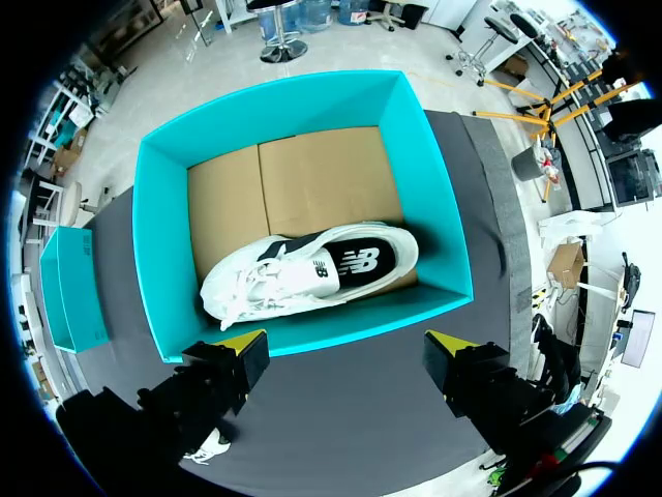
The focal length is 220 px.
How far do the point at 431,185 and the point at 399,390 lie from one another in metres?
0.35

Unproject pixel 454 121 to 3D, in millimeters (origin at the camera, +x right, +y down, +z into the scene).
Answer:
(230, -285, 361)

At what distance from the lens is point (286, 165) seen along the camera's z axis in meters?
0.32

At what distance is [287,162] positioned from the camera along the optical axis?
0.32 m

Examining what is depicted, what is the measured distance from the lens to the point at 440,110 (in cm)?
119.7

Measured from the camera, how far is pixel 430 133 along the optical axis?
205mm

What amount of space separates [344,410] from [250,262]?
30.9 cm

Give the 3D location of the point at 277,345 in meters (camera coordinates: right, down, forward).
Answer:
(-0.068, 0.088, 0.192)

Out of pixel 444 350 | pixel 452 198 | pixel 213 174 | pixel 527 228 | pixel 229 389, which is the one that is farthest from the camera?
pixel 527 228

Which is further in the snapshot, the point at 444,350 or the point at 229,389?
the point at 444,350

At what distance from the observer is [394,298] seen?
0.28m

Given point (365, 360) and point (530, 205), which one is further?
point (530, 205)

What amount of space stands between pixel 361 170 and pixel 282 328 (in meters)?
0.26

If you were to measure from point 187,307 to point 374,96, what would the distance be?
40.9cm

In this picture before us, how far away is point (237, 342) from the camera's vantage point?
0.09m

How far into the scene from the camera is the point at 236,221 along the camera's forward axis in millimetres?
306

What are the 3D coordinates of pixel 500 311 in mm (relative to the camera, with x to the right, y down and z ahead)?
(321, 118, 365)

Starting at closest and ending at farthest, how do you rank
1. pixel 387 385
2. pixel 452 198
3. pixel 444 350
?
pixel 444 350
pixel 452 198
pixel 387 385

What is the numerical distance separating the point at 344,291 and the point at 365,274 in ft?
0.13

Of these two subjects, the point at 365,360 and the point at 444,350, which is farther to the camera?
the point at 365,360

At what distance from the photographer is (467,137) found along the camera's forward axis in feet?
1.19

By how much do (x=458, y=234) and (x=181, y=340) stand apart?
364 mm

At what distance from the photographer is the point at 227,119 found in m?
0.22
